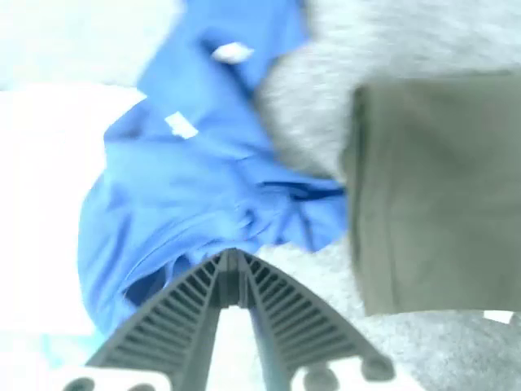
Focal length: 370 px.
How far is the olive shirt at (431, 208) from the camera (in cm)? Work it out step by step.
Physical span ≈ 16.2 cm
Opposite edges: (429, 78), (434, 310)
Span in the image = sqrt((434 - 429)^2 + (310 - 78)^2) = 232 px
Depth = focal length * physical span / span in the image = 370 * 16.2 / 232 = 25.8 cm
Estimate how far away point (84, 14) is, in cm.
29.4
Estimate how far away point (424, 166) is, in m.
0.258
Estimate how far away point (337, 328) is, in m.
0.089
